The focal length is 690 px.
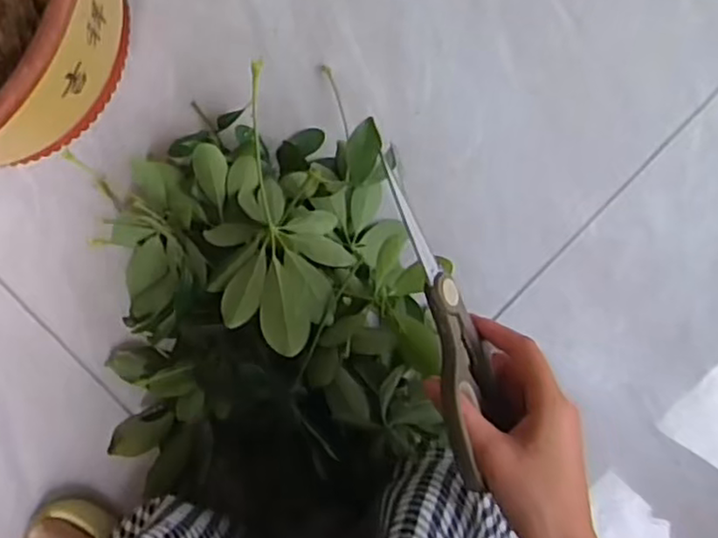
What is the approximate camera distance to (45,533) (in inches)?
23.77

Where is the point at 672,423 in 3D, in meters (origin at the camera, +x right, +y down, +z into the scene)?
(0.275, 0.134, 0.636)

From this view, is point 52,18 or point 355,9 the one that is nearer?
point 52,18

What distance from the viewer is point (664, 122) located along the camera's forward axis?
625 mm

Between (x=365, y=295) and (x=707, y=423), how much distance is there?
0.336 metres

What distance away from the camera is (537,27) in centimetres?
61.3

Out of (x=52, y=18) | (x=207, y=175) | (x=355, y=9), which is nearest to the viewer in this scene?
(x=52, y=18)

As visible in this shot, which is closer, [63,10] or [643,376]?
[63,10]

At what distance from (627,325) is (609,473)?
13.4 centimetres

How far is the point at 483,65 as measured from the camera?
608 millimetres

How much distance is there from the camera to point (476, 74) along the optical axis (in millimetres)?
608

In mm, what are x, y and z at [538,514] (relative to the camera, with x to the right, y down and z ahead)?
(102, 140, 412)

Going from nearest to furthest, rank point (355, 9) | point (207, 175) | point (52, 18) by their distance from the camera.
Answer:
point (52, 18)
point (207, 175)
point (355, 9)

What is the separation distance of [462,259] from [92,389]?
1.167 feet

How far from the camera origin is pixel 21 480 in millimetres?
632

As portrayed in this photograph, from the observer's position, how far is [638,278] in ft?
2.059

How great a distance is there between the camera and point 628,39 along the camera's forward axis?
62.2cm

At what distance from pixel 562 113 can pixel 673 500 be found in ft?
1.172

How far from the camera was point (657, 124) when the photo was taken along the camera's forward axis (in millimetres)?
626

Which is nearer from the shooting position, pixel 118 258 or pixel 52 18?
pixel 52 18

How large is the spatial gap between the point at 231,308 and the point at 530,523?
248mm

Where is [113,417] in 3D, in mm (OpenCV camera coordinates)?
(-223, 134, 627)

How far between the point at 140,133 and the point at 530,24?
36.2 cm
